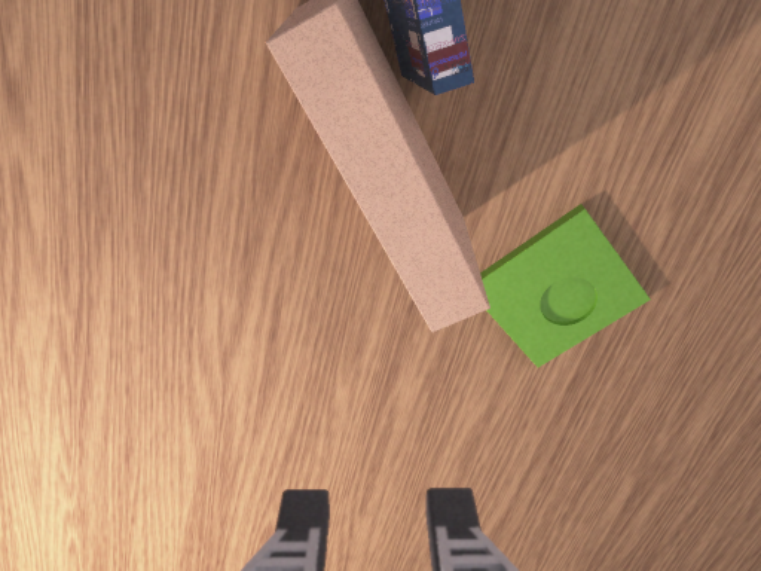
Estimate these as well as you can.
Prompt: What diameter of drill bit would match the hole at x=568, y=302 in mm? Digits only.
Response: 51

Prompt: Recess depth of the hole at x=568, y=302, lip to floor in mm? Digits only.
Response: 5

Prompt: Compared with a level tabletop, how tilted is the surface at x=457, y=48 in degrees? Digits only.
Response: 14

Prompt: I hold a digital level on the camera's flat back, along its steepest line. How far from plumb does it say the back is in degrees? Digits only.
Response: 59

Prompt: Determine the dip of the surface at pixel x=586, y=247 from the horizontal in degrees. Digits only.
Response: 0

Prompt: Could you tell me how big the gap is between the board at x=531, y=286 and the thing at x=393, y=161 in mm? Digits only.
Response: 53

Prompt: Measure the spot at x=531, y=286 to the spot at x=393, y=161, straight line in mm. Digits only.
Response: 241

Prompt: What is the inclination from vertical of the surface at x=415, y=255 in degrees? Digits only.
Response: 90

